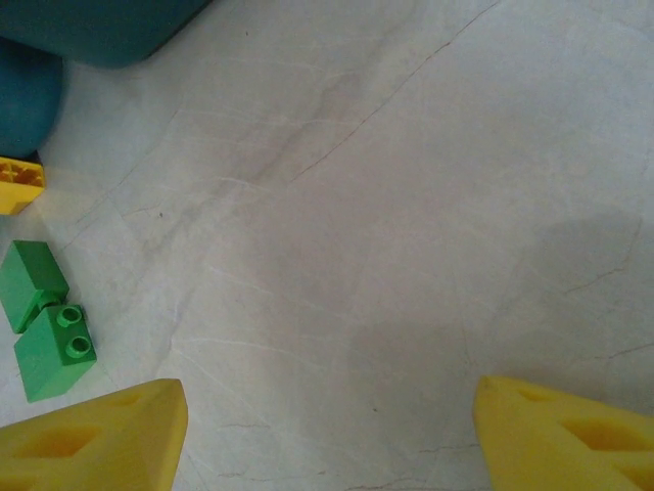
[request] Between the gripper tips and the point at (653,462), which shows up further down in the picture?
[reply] The point at (653,462)
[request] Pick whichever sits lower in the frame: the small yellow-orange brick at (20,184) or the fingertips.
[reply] The fingertips
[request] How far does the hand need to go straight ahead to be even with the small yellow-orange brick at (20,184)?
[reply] 13.7 centimeters
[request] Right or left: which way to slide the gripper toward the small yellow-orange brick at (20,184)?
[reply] Left
